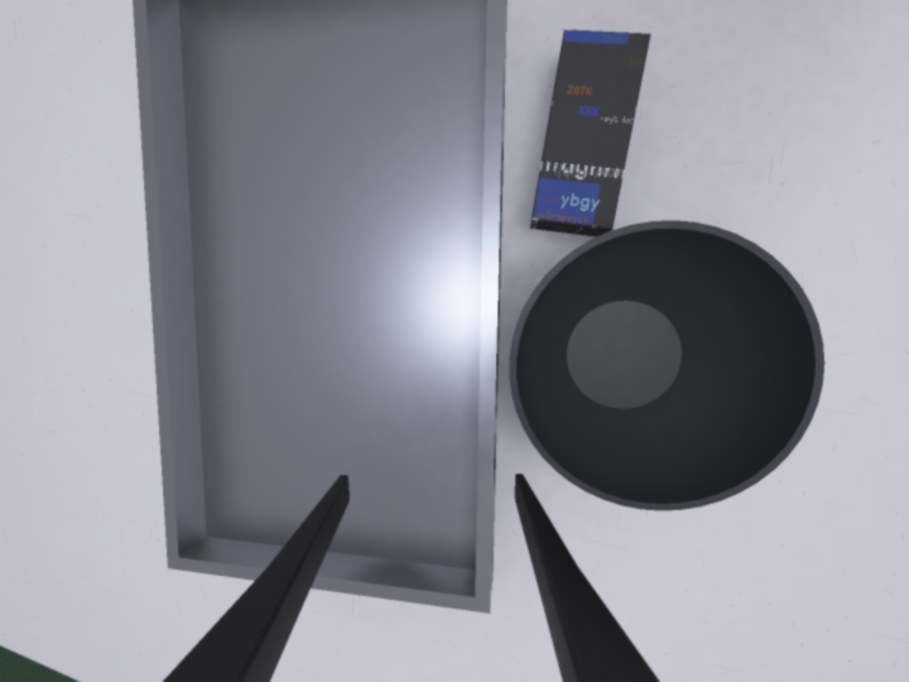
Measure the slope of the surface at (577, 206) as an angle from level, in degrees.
approx. 0 degrees
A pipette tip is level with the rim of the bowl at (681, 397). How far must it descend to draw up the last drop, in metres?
approx. 0.051 m
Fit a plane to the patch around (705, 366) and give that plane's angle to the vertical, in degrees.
approx. 41 degrees
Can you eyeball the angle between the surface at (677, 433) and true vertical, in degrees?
approx. 36 degrees
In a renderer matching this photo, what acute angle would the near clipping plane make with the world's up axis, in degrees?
approx. 80 degrees
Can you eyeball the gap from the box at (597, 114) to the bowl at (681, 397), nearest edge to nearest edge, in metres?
approx. 0.014 m
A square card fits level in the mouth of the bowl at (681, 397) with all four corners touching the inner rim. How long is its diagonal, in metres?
approx. 0.119 m
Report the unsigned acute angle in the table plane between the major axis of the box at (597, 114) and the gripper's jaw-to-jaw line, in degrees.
approx. 81 degrees
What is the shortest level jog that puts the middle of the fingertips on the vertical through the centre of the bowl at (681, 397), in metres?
approx. 0.108 m
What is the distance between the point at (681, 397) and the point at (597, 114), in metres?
approx. 0.152 m
